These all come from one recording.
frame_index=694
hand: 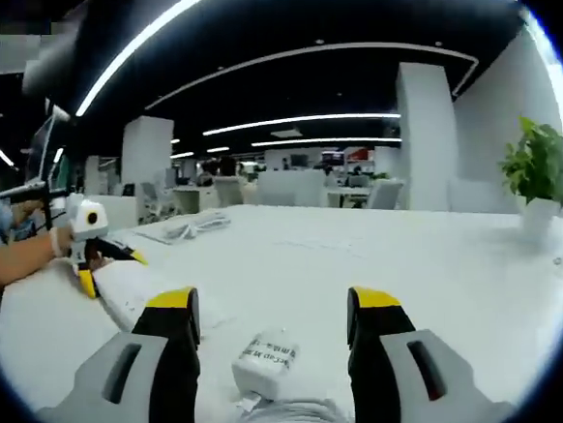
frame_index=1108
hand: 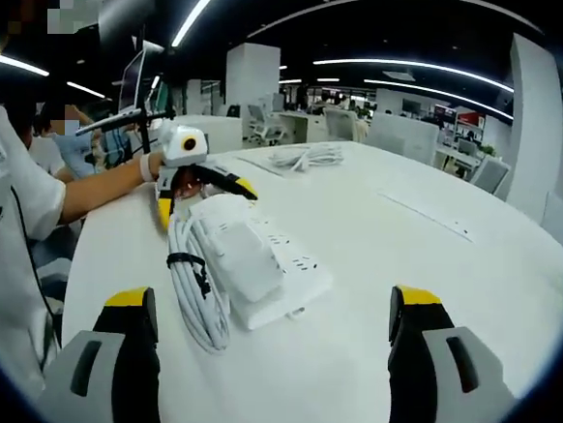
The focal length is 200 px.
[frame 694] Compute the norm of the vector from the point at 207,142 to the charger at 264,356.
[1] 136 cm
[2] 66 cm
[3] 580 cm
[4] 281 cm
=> 3
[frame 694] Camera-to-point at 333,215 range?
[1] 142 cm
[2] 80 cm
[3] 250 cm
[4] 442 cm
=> 2
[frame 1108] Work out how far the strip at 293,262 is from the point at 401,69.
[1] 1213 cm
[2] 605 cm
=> 2
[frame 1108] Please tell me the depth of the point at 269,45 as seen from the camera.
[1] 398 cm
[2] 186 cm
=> 1
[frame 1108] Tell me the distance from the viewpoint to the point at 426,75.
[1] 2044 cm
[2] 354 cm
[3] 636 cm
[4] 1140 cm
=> 2
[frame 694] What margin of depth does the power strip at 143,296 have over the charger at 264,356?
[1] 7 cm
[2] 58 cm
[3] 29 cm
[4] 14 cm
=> 1
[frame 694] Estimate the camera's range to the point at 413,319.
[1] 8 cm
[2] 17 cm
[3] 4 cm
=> 2
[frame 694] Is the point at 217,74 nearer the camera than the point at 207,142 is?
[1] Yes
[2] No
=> 1
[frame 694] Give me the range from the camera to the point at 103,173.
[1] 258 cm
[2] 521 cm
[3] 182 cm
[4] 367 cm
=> 4
